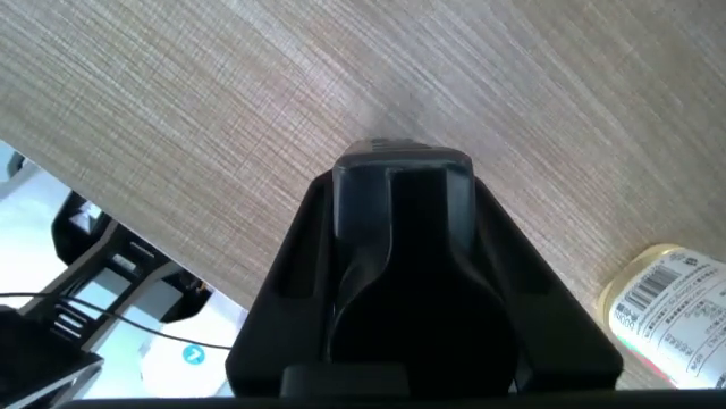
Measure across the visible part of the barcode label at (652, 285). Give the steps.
Physical size ~ 2.5 cm
Edges: (632, 304), (670, 269)
Apparent size = sqrt((670 - 632)**2 + (304 - 269)**2) = 52 px
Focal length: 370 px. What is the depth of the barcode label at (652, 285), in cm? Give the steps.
Depth = focal length * physical size / apparent size = 370 * 2.5 / 52 = 17.8 cm
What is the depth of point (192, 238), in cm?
19.7
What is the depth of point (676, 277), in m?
0.177
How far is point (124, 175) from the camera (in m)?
0.189
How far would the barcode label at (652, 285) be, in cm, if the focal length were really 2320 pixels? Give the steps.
Depth = focal length * physical size / apparent size = 2320 * 2.5 / 52 = 111.5 cm
